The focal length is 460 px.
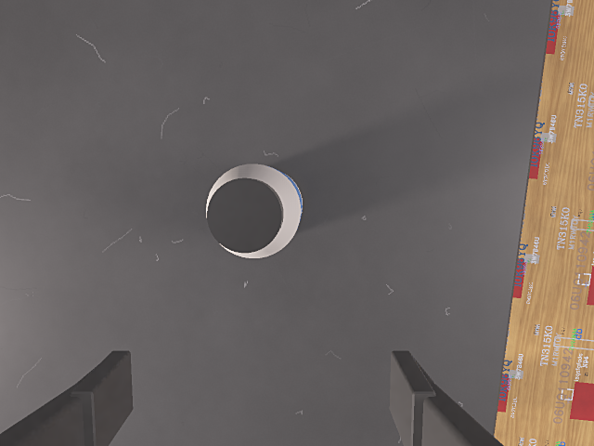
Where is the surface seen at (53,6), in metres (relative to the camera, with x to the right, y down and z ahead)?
(-0.143, -0.127, 0.268)

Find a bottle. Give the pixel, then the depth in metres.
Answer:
(253,210), 0.181 metres

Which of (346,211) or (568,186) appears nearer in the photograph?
(346,211)

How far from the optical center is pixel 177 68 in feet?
0.883

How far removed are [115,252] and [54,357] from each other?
0.078 metres

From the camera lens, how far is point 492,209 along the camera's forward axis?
0.889ft

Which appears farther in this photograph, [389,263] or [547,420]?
[547,420]

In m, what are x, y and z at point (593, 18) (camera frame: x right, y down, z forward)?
(0.584, -0.403, 0.898)

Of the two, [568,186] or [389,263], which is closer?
[389,263]

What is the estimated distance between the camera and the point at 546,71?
909 millimetres

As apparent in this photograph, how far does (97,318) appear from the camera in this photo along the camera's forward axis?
28.3cm

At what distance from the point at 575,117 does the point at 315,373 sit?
89.1 cm

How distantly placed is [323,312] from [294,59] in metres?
0.152

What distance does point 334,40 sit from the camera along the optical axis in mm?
265

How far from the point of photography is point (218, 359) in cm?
28.4

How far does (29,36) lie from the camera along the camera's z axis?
0.886ft

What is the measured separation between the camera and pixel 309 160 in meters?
0.272
